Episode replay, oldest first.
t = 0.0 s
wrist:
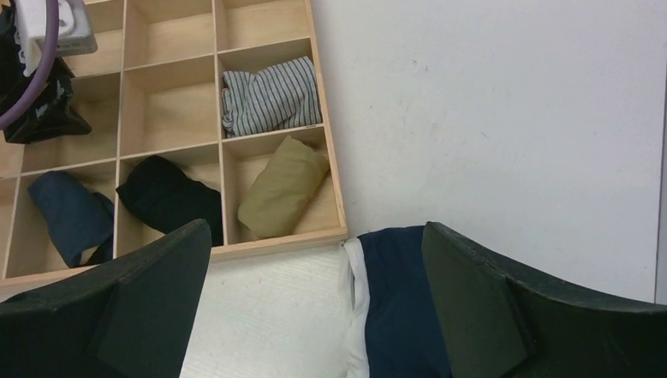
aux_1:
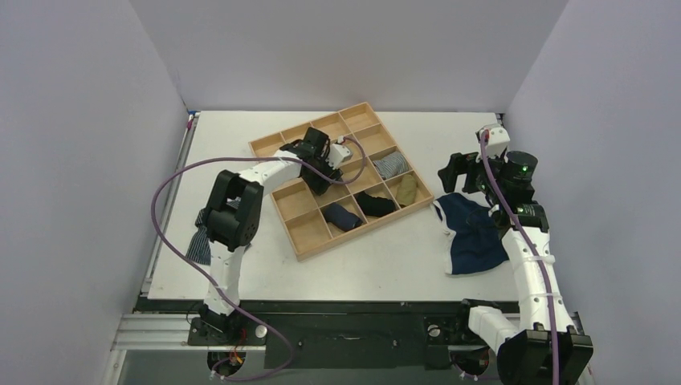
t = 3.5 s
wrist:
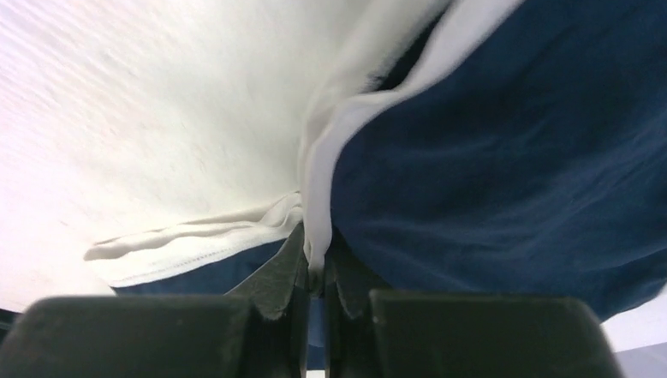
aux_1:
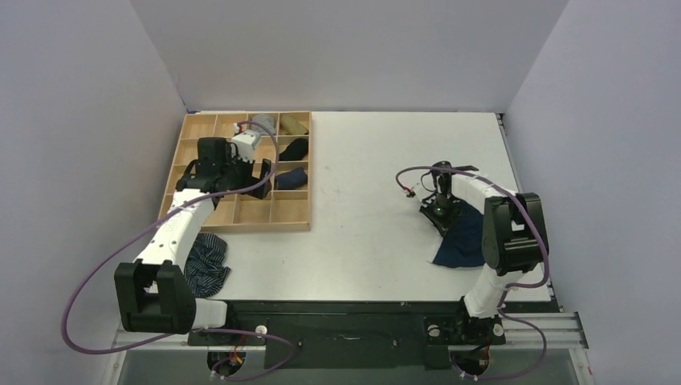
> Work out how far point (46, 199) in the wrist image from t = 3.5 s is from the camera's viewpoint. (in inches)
5.4
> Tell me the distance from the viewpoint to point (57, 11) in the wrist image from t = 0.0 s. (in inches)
11.2
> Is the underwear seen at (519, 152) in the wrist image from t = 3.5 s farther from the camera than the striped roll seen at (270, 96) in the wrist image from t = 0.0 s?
no
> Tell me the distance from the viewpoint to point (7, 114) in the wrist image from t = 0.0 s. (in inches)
12.4
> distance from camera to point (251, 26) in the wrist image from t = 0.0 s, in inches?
18.9
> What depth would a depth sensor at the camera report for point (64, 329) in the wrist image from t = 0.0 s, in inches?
2.5
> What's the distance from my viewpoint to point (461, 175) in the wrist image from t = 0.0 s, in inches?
15.9
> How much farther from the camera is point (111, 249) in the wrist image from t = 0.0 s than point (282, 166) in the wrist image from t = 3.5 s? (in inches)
9.4
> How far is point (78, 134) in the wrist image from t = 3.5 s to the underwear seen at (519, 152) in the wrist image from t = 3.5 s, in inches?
5.5
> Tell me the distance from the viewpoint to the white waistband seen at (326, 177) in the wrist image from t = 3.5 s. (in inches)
5.0
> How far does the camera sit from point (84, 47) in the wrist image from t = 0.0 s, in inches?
12.4
